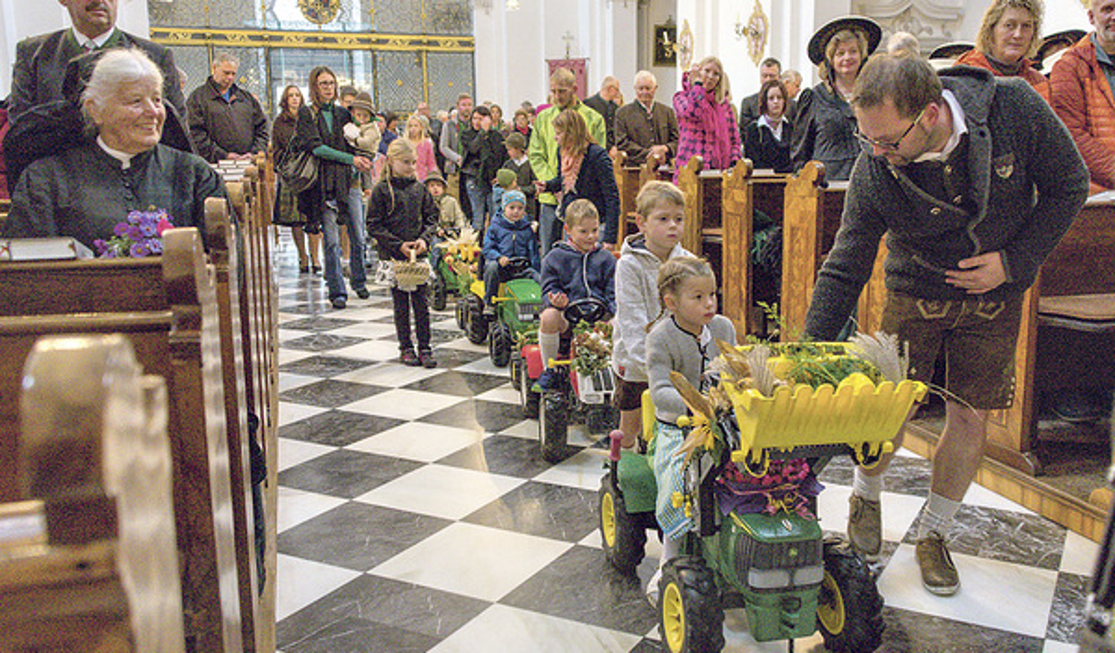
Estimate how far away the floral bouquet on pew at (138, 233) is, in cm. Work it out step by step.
Endpoints: (93, 240), (163, 233)
Actual span ≈ 19.7 cm
Apparent span = √((163 − 93)² + (240 − 233)²) = 70 px
Focal length ≈ 890 px
Distance from the camera = focal length × actual span ÷ apparent span = 890 × 19.7 ÷ 70 = 250.5 cm
